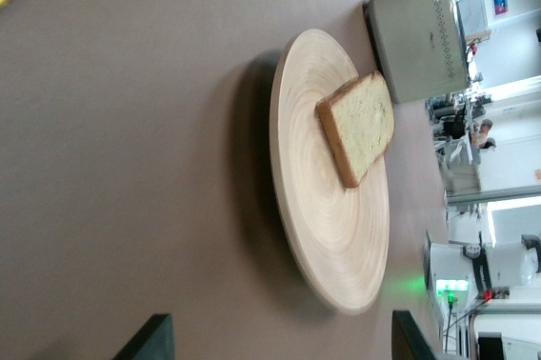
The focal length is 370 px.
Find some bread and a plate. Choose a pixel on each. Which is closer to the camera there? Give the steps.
Bread: pixel (356, 113), depth ≈ 47.3 cm
Plate: pixel (335, 225), depth ≈ 42.3 cm
Depths: 42.3 < 47.3
Closer to the camera: plate
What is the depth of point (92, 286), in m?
0.181
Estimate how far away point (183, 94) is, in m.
0.260
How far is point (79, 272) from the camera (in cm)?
17.6
